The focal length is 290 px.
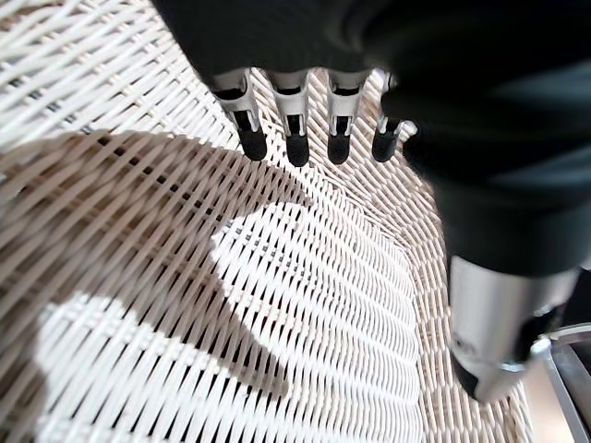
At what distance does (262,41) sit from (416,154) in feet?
0.135

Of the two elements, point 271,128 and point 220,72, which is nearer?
point 220,72

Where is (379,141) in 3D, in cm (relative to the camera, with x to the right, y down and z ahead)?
(3.7, -4.7, 14.2)

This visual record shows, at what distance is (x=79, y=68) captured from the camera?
0.107m

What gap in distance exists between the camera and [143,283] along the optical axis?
0.100 m

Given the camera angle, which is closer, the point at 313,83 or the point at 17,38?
the point at 17,38

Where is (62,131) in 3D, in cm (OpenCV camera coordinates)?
(-8.0, -3.5, 9.7)

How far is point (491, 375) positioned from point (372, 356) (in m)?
0.107

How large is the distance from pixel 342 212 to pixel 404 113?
15.5 cm

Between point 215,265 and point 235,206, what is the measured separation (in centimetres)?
3.3

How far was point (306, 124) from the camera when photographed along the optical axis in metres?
0.122

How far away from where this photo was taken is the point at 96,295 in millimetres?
89

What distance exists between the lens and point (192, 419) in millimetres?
97

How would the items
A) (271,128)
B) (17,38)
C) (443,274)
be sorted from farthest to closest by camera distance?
(443,274) → (271,128) → (17,38)

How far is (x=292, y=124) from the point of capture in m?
0.119

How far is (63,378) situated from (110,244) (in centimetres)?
4.0

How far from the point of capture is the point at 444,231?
0.065m

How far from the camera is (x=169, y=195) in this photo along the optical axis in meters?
0.117

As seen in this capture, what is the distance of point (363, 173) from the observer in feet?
0.713

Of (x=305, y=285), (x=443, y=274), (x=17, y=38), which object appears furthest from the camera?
(x=443, y=274)

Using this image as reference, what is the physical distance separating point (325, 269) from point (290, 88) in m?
0.104

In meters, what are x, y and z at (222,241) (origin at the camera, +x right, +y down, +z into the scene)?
(-0.036, 0.002, 0.128)
